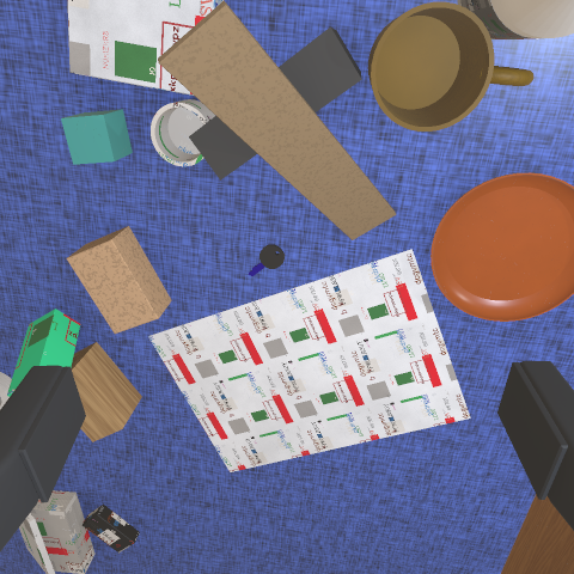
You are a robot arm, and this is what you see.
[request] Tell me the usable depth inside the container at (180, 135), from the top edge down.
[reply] approximately 3.1 cm
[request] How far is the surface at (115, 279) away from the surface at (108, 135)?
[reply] approximately 13.4 cm
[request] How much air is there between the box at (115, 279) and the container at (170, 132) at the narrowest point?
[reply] approximately 9.2 cm
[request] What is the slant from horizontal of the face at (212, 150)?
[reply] approximately 0°
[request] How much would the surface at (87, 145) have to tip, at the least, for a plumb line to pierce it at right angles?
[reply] approximately 0°
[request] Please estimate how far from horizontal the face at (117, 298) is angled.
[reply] approximately 0°
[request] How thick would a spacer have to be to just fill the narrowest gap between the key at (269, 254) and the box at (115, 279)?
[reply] approximately 9.1 cm
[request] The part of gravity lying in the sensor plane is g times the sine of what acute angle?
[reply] approximately 27°
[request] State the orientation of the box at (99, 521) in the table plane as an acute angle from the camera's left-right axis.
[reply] approximately 47°
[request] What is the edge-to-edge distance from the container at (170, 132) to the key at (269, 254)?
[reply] approximately 10.1 cm
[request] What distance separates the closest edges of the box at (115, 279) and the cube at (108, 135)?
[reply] approximately 7.0 cm
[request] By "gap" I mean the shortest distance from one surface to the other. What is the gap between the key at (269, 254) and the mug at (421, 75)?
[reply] approximately 15.9 cm
